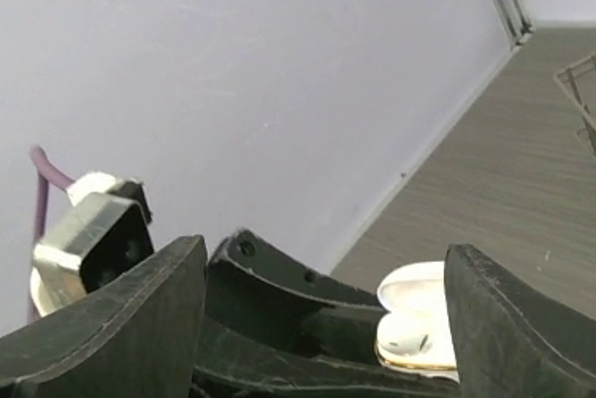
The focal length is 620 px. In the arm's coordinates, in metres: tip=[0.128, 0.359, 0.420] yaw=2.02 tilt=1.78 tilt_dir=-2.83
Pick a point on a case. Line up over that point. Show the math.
Case: pixel (417, 319)
Going straight down, the gripper lands: below the image
Error right in the image ~ -0.009 m
Error up in the image ~ 0.049 m
Image right, in the arm's axes = (cos(yaw), sin(yaw)) = (cos(2.02), sin(2.02)) = (-0.434, 0.901)
Image up, in the arm's axes = (-sin(yaw), cos(yaw)) = (-0.901, -0.434)
Move = error right * image right + error up * image up = -0.009 * (-0.434, 0.901) + 0.049 * (-0.901, -0.434) = (-0.040, -0.029) m
Goal = tip + move = (0.128, 0.359) + (-0.040, -0.029) = (0.088, 0.330) m
Length of the move = sqrt((-0.040)**2 + (-0.029)**2) = 0.049 m
Lined up to begin with (within 0.02 m)? 0.049 >= 0.02, so no
